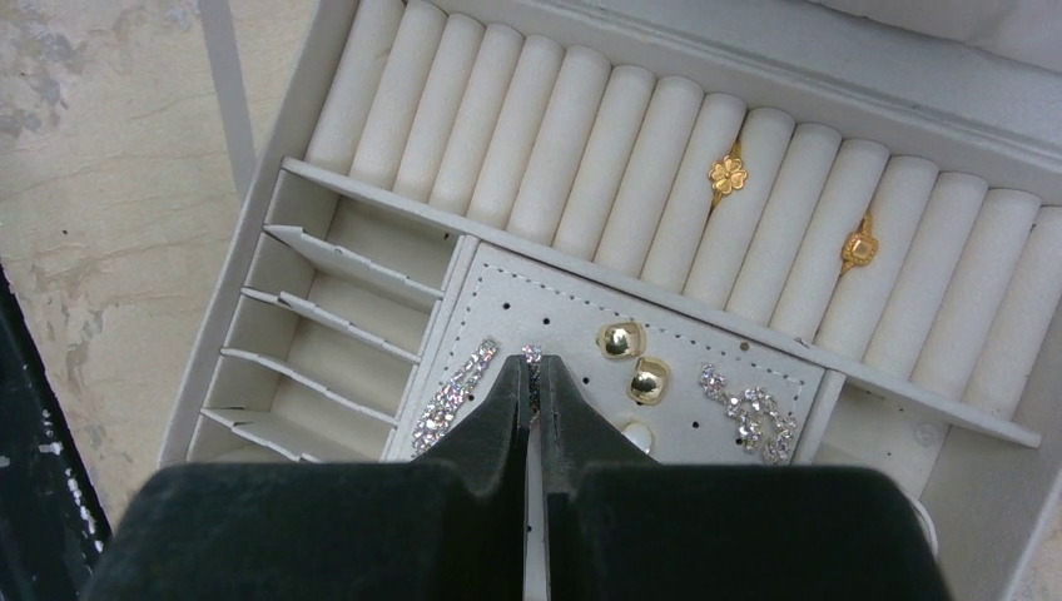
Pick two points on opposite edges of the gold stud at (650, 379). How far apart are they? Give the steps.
Real size ≈ 1.3 cm
Opposite edges: (641, 403), (658, 359)
Size in the image = √((658 - 641)² + (403 - 359)²) = 47 px
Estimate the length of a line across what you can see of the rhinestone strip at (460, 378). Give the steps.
Real size ≈ 3.8 cm
Opposite edges: (415, 452), (486, 338)
Size in the image = √((486 - 415)² + (452 - 338)²) = 134 px
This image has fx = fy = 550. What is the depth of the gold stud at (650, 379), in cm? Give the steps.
Distance from the camera = focal length × real size / size in the image = 550 × 1.3 / 47 = 15.2 cm
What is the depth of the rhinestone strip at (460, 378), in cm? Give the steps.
Distance from the camera = focal length × real size / size in the image = 550 × 3.8 / 134 = 15.6 cm
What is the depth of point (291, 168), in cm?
16.1
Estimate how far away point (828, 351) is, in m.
0.143
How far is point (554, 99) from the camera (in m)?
0.160
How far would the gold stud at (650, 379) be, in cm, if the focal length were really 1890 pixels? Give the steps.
Distance from the camera = focal length × real size / size in the image = 1890 × 1.3 / 47 = 52.3 cm
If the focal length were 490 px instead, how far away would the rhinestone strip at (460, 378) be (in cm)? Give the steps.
Distance from the camera = focal length × real size / size in the image = 490 × 3.8 / 134 = 13.9 cm
